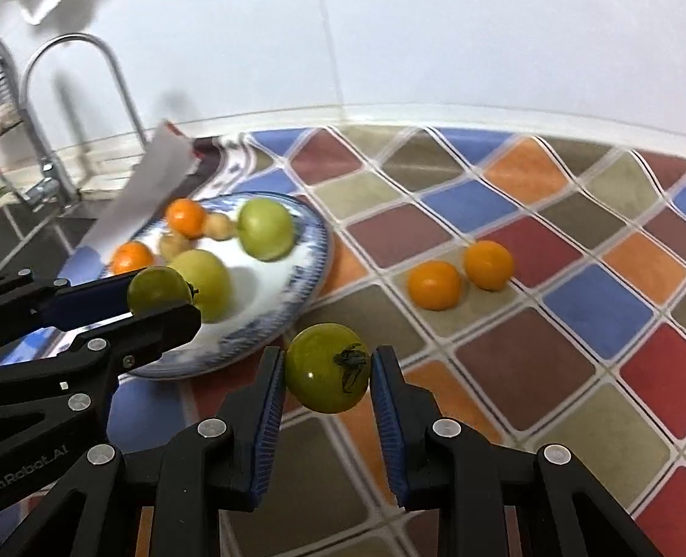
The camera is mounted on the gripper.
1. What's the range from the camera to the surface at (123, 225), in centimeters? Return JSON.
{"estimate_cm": 37.5}
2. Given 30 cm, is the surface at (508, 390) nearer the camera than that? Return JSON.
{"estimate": true}
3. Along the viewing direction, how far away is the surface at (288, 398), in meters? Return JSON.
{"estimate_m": 0.210}
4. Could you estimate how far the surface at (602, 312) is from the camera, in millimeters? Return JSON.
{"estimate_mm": 214}
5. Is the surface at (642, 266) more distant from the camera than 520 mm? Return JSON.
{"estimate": false}
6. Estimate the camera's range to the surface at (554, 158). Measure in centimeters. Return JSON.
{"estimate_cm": 31.3}
